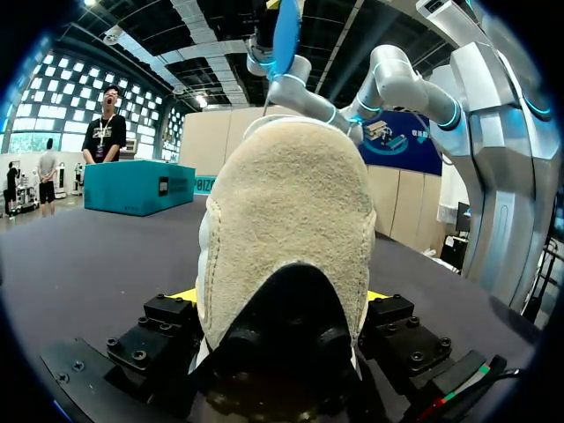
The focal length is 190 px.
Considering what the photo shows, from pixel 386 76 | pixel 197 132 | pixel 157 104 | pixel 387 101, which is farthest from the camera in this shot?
pixel 157 104

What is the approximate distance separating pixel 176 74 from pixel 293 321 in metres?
7.652

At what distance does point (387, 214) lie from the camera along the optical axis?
218.5 centimetres

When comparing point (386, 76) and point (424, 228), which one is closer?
point (386, 76)

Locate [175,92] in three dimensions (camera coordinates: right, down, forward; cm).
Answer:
(-407.0, -482.2, 521.9)

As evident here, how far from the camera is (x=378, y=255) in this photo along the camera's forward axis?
29.7 cm

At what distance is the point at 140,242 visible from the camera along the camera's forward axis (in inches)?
8.93

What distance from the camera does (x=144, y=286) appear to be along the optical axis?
0.436 ft

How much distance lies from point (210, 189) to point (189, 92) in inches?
268.49

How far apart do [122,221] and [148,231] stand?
11.2 cm

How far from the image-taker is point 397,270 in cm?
22.9

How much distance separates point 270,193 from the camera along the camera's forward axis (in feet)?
0.198

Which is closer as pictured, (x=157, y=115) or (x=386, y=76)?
(x=386, y=76)

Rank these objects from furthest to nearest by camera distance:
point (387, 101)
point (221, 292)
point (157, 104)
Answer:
point (157, 104), point (387, 101), point (221, 292)

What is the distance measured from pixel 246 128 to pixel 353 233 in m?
2.566

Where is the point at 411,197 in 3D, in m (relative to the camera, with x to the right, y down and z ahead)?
(1.782, -0.244, 2.061)

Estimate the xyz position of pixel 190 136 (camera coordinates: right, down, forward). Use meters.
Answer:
(-1.327, -1.182, 2.357)

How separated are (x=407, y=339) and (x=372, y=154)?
6.609 ft

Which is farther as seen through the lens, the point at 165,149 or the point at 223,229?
the point at 165,149

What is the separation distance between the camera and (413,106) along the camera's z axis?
0.345m

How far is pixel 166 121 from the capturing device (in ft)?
18.893

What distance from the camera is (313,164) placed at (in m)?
0.061

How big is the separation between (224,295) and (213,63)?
6607 mm
